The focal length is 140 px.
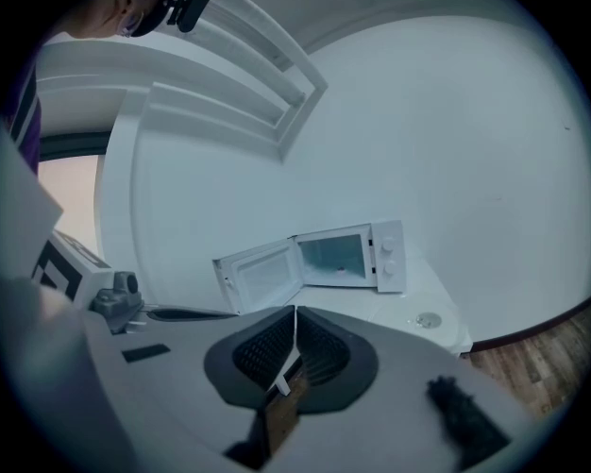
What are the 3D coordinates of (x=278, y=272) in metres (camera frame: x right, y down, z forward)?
(-0.069, 0.141, 0.548)

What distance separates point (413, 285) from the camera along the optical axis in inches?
16.50

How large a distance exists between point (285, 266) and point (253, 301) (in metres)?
0.202

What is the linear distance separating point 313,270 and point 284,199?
22.53 inches

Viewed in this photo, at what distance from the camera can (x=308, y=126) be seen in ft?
2.824

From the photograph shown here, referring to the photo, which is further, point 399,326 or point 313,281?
point 313,281

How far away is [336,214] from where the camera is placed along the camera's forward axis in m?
0.869

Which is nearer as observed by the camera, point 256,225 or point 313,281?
point 313,281

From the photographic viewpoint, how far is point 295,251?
63.3 centimetres

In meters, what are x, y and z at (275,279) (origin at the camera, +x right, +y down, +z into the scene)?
(-0.078, 0.167, 0.533)

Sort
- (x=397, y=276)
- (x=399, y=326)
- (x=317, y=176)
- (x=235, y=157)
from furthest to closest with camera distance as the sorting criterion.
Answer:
(x=317, y=176)
(x=235, y=157)
(x=397, y=276)
(x=399, y=326)

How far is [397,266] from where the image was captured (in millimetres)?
390

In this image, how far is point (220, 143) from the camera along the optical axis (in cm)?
65.1

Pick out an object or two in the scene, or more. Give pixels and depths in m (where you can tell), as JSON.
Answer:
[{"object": "microwave", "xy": [347, 259], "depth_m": 0.766}, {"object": "plate", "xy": [428, 321]}]

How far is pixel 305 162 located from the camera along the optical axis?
0.932 metres

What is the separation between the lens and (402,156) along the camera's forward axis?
590mm

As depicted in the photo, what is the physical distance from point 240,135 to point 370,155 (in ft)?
2.627

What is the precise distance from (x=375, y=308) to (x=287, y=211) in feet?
2.749
